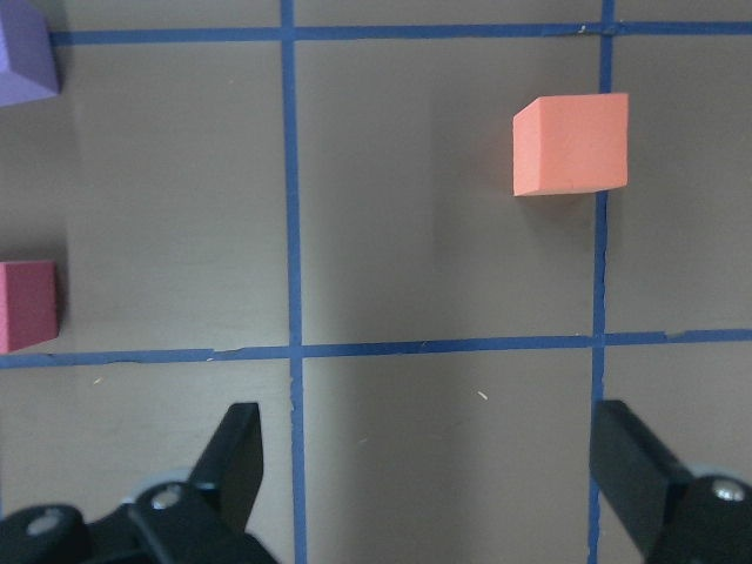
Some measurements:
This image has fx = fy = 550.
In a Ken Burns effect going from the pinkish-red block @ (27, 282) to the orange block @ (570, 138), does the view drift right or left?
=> Right.
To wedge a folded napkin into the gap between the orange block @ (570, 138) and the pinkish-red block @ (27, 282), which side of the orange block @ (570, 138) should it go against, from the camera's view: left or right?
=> Left.
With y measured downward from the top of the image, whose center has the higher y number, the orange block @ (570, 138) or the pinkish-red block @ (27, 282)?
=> The pinkish-red block.
